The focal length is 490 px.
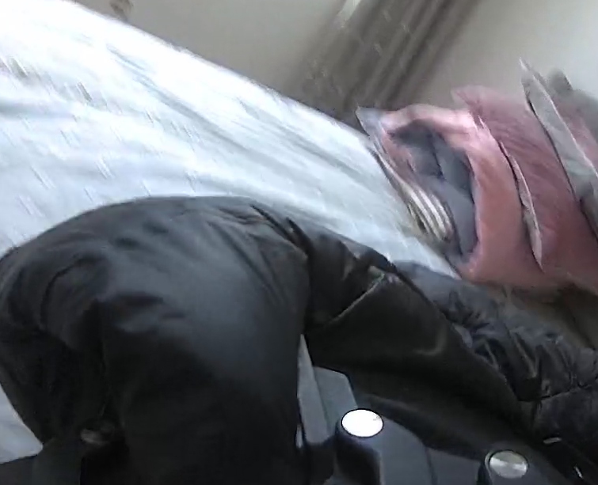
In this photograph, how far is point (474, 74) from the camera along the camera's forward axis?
2255mm

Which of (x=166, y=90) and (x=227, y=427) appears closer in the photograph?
(x=227, y=427)

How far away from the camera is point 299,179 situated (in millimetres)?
1052

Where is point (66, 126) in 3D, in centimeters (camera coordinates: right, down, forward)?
(-35.8, -17.9, 68.0)

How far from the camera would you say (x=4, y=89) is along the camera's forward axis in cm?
65.5

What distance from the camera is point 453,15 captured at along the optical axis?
2358 millimetres

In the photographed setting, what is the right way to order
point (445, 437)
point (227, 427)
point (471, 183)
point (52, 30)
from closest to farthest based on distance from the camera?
1. point (227, 427)
2. point (445, 437)
3. point (52, 30)
4. point (471, 183)

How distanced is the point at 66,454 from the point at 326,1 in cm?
266.8

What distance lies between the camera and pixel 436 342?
169 millimetres

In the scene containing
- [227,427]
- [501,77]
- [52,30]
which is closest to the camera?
[227,427]

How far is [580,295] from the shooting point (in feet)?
4.332

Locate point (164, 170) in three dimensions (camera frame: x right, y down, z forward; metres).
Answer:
(-0.213, -0.115, 0.747)

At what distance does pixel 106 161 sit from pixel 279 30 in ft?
6.591

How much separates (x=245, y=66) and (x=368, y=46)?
67.2 centimetres

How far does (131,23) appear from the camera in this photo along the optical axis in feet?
7.084

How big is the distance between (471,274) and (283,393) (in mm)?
1125

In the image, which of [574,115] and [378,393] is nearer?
[378,393]

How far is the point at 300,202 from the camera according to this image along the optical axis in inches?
37.89

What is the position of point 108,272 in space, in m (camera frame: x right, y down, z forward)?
(-0.038, 0.006, 0.092)

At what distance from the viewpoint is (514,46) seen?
2.054 meters

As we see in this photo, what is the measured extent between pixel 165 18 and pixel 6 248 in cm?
212.7

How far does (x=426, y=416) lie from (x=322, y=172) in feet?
3.467

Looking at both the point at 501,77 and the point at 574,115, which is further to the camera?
the point at 501,77
